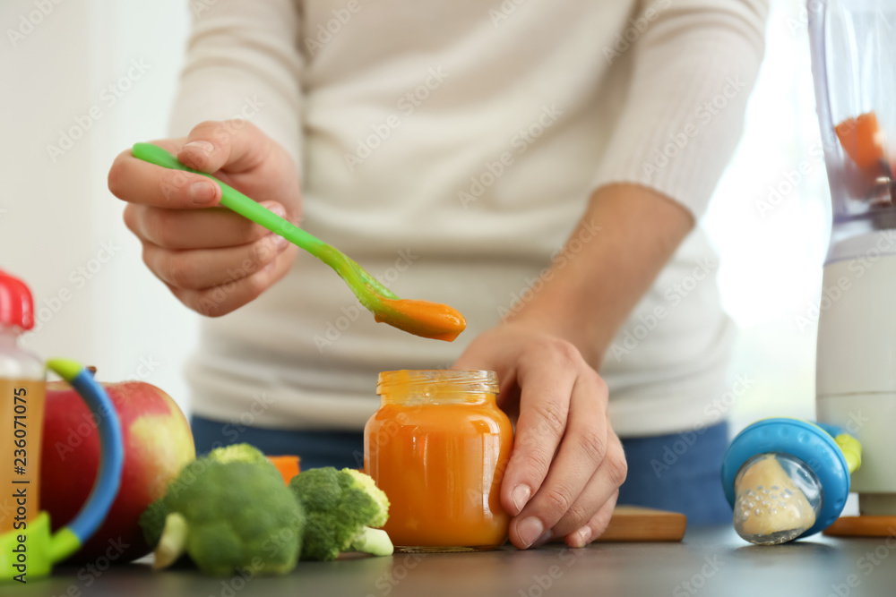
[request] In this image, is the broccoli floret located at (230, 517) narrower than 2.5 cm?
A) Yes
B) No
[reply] B)
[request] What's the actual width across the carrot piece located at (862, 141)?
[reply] 2.1 cm
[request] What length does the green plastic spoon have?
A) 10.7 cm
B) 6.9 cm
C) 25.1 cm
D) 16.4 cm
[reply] D)
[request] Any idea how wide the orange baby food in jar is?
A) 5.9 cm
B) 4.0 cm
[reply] A)
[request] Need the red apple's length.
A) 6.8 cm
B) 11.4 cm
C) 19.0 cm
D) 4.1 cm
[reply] A)
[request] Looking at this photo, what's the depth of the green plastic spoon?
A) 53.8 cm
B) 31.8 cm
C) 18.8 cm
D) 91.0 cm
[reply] A)
